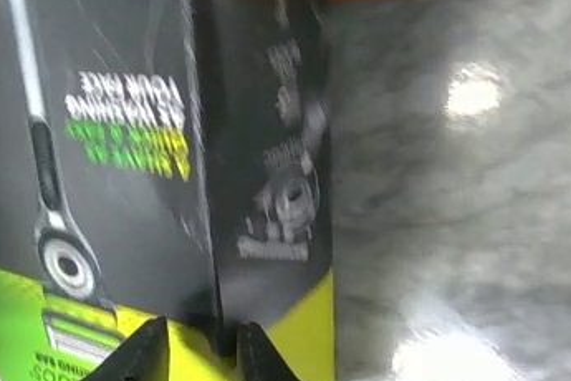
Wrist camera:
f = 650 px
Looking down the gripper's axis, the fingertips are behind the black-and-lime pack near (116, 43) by 3.4 centimetres.
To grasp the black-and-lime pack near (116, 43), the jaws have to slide left.
